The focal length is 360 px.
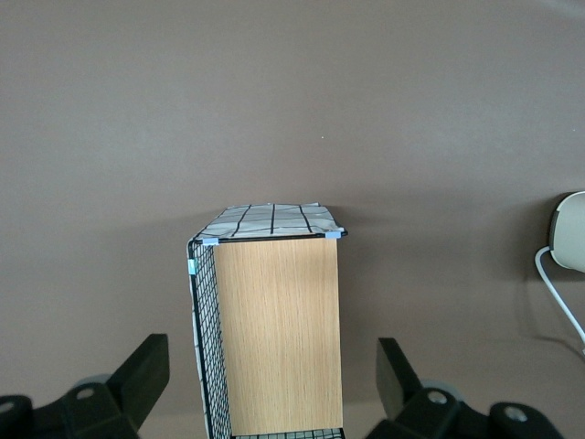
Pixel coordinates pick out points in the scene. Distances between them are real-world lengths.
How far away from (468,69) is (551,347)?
502 mm

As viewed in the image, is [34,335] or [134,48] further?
[34,335]

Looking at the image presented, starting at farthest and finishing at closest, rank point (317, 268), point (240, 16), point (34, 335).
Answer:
1. point (34, 335)
2. point (240, 16)
3. point (317, 268)

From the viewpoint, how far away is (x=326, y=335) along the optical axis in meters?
0.424

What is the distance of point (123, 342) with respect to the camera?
1.978 ft

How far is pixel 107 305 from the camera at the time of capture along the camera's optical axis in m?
0.590

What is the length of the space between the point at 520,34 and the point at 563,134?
0.574ft

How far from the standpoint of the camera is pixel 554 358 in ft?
2.051

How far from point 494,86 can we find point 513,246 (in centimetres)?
26.4

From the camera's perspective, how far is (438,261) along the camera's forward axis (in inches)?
23.54

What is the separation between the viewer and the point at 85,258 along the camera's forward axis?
57.9 cm

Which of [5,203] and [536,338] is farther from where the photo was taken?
[536,338]

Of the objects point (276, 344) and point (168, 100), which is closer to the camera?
point (276, 344)

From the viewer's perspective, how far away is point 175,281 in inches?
23.16

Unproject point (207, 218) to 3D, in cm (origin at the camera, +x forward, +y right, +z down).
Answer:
(58.2, -14.3, -1.0)

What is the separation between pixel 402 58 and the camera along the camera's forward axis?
54.7 cm

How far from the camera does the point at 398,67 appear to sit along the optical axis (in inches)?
21.63

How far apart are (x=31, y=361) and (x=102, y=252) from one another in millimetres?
231

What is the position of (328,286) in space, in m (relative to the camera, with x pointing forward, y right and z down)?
(0.412, 0.039, 0.072)

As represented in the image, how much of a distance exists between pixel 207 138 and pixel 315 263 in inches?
11.35

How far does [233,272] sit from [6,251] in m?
0.412

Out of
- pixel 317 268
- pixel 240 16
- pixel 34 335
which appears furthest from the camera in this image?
pixel 34 335

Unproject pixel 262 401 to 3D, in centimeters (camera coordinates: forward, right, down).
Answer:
(42.7, -3.9, 21.5)
